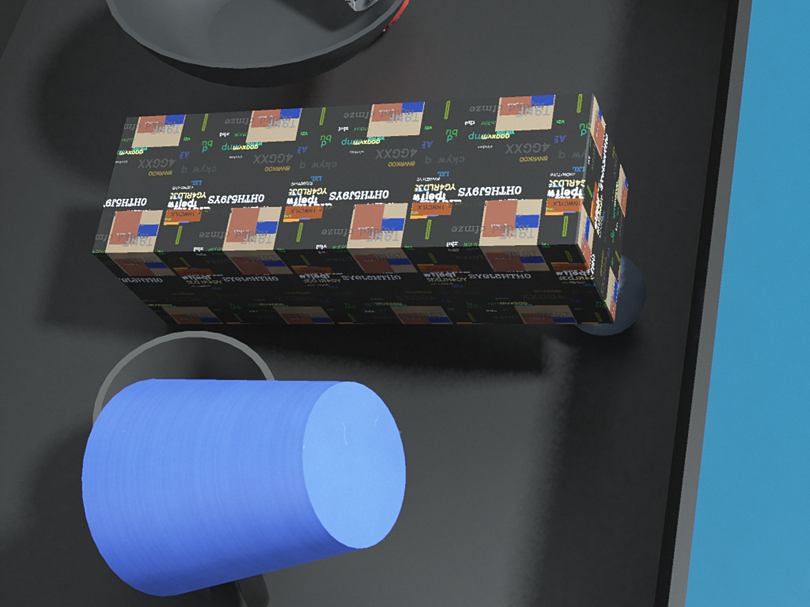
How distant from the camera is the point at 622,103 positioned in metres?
0.811

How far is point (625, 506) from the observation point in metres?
0.684

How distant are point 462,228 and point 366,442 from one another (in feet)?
0.436

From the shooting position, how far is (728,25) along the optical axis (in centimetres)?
77.7

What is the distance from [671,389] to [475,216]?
5.87 inches

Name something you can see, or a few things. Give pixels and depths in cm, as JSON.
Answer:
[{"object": "box", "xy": [371, 214], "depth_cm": 64.6}]

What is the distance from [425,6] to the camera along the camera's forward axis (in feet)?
2.810

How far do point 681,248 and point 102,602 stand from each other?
0.323 metres

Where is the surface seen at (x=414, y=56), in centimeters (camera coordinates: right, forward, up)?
(0.5, 83.6, 13.4)

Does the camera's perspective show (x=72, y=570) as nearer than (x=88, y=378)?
Yes

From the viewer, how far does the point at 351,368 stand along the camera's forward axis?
2.394 ft

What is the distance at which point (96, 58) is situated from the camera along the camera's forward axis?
84.7 cm

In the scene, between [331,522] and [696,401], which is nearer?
[331,522]

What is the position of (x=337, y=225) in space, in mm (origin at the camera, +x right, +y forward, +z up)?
(-29, 649, 33)

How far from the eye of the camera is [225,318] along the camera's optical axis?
28.79 inches

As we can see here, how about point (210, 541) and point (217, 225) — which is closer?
point (210, 541)

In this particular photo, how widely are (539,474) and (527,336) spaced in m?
0.074

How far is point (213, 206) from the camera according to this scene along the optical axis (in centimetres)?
67.5
